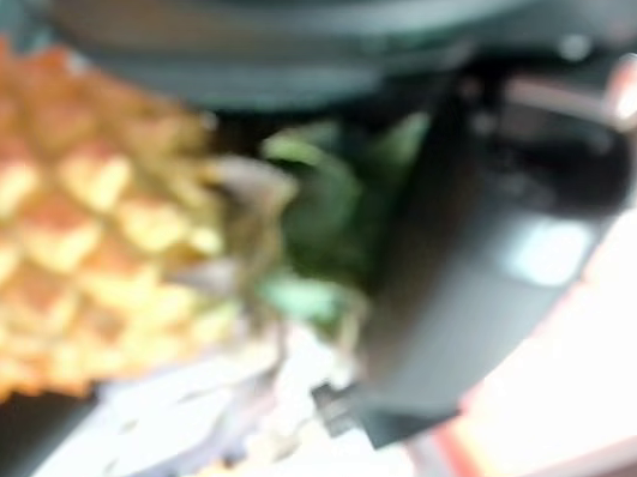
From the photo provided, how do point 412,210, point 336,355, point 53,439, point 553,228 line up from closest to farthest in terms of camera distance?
point 553,228
point 412,210
point 336,355
point 53,439

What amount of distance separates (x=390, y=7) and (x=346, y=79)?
16 millimetres

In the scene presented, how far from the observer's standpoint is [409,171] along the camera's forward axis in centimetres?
6.9

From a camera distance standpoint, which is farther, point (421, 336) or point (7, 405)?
point (7, 405)

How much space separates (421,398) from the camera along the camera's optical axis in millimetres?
86

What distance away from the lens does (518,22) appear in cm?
6.1

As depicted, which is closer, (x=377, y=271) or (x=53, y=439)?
(x=377, y=271)

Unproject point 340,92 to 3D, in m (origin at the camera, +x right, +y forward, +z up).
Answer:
(0.005, 0.078, 0.031)

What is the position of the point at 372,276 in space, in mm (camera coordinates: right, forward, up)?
(13, 88, -9)

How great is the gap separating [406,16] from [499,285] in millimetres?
49

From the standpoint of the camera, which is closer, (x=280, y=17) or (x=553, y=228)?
(x=553, y=228)

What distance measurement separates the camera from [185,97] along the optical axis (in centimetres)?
8.4

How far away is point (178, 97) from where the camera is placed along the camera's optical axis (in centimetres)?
8.5

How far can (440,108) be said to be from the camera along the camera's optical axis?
0.061 m

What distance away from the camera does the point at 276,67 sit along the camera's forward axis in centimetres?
7.6

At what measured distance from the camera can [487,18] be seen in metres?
0.061

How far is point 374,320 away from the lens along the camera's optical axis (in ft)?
0.274

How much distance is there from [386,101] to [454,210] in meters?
0.028

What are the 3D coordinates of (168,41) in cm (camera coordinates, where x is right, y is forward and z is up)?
(-3.0, 7.6, 4.0)

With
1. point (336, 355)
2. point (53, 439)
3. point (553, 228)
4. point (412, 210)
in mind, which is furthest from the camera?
point (53, 439)

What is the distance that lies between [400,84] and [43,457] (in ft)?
0.632

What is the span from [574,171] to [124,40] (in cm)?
8.6

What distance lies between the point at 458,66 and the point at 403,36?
1.2 cm
